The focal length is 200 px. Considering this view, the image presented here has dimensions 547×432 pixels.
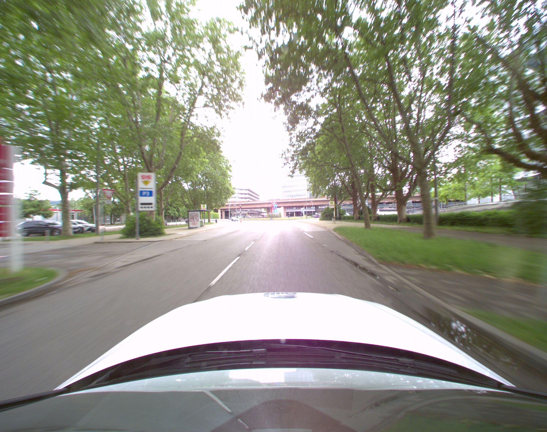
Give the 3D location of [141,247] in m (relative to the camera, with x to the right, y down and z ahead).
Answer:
(-7.68, 1.82, 11.55)

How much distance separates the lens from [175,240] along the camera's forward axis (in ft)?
48.3

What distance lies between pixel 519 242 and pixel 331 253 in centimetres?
887

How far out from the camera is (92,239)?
1584cm

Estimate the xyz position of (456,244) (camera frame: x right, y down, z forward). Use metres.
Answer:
(6.85, 1.13, 7.82)

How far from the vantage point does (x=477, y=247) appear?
7.40 metres

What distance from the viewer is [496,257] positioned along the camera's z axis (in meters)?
5.64

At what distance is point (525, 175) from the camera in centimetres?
1117

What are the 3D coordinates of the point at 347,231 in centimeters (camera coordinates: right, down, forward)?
(465, 106, 1360)

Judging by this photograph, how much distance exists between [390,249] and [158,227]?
16854 millimetres

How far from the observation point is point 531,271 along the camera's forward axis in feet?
15.7

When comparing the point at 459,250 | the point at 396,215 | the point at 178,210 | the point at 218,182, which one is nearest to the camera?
the point at 459,250

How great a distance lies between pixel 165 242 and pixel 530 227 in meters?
21.5

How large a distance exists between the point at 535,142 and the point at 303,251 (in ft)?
49.3

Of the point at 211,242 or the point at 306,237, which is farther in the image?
the point at 306,237

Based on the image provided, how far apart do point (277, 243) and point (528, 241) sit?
11688 millimetres

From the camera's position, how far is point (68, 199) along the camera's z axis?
1734 cm

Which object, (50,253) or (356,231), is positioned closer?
(50,253)

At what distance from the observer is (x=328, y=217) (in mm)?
52008

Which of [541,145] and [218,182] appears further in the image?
[218,182]

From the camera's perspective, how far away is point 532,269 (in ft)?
16.0

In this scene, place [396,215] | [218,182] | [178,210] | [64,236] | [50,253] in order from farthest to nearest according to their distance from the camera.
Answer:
[178,210], [218,182], [396,215], [64,236], [50,253]

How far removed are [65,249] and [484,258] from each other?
1871 centimetres
